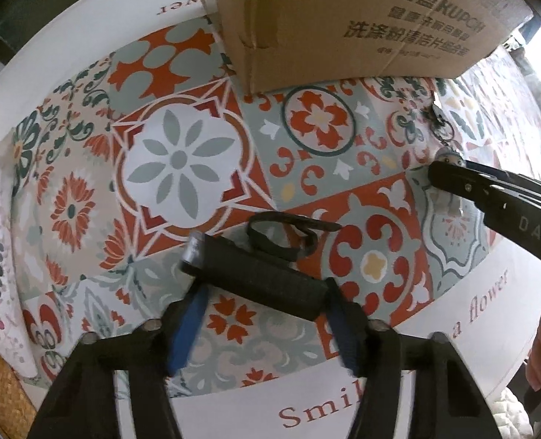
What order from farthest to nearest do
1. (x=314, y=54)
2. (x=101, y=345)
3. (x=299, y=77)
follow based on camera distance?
(x=299, y=77) > (x=314, y=54) > (x=101, y=345)

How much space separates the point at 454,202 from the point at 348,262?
9.0 centimetres

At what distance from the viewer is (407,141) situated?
13.9 cm

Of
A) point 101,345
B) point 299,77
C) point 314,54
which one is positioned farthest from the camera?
point 299,77

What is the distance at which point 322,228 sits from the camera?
0.128 m

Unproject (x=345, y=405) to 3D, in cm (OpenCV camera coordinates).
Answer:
(5.8, 13.9, 12.2)

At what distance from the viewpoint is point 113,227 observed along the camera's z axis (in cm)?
11.9

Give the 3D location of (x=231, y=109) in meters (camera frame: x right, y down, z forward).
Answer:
(-0.024, -0.069, 0.131)

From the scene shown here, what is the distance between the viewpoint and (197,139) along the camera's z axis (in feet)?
0.419

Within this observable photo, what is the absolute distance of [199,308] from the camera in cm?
9.7

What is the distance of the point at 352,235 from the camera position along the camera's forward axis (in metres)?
0.131

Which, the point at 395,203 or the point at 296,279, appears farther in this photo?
the point at 395,203

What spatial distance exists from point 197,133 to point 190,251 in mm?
73

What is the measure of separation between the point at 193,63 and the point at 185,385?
22.8cm

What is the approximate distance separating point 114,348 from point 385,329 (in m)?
0.099

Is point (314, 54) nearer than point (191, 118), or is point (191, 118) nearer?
point (314, 54)

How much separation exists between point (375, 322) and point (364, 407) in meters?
0.040

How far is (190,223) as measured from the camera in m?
0.124

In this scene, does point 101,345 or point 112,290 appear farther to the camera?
point 112,290

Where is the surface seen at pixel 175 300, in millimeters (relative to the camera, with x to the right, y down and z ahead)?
(-56, 47, 120)

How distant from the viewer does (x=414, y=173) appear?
0.138m

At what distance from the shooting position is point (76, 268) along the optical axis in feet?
0.374
